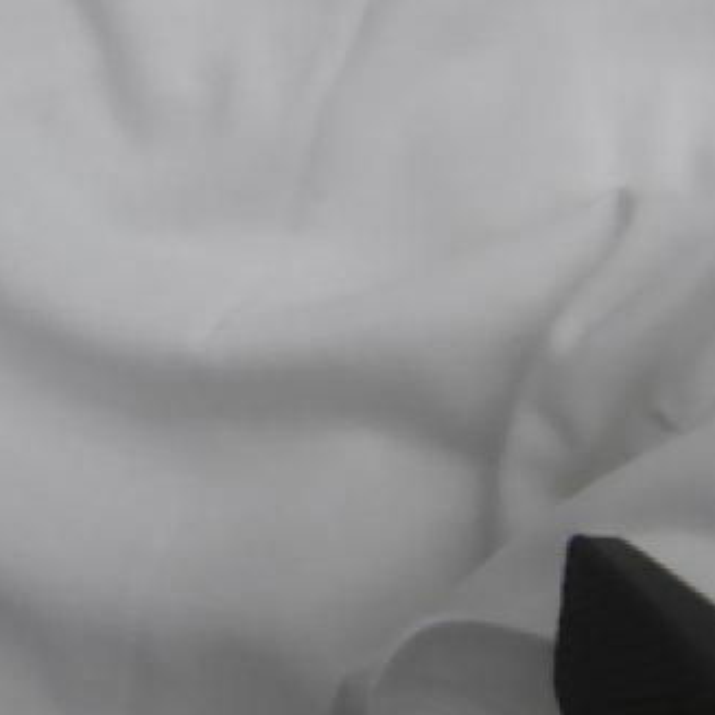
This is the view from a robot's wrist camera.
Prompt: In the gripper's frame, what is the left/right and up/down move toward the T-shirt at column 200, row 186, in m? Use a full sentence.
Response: To center the T-shirt at column 200, row 186 on the tool axis, the gripper moves 0.009 m left and 0.026 m up.

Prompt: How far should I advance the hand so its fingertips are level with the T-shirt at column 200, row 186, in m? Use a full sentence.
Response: The fingertips would come level with the T-shirt at column 200, row 186 after a forward move of 0.101 m.

